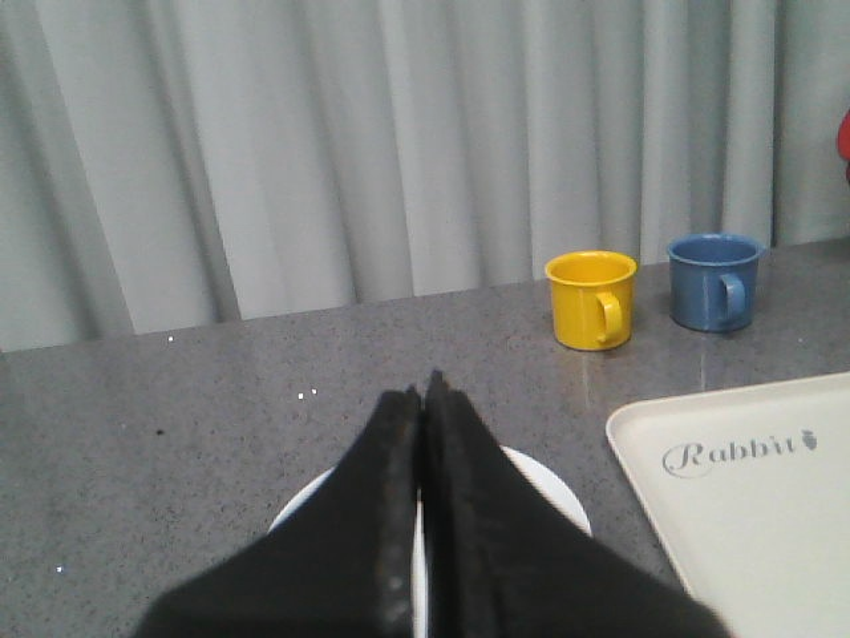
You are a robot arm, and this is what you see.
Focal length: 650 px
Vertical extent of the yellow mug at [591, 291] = 6.8 cm
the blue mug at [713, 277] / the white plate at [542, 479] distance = 26.7 cm
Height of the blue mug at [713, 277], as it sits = 6.7 cm
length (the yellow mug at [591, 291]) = 9.6 cm
